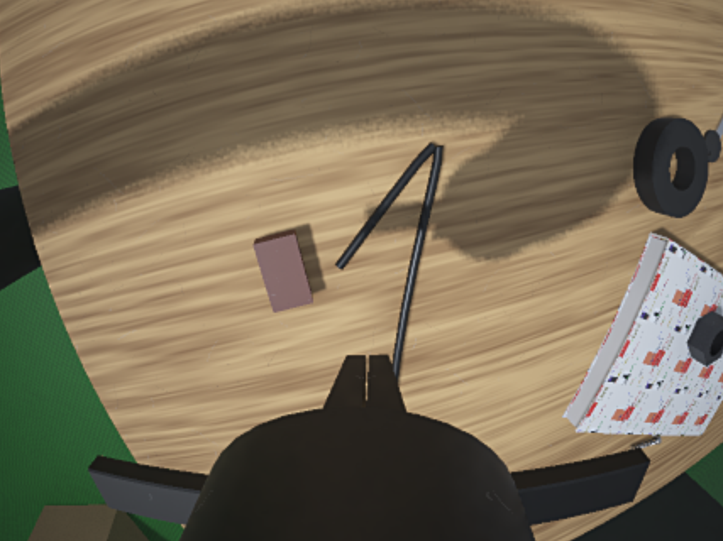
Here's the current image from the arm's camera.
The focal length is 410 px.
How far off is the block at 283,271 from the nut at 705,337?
32 centimetres.
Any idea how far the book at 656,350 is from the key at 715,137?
18 centimetres.
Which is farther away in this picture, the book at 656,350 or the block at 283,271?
The book.
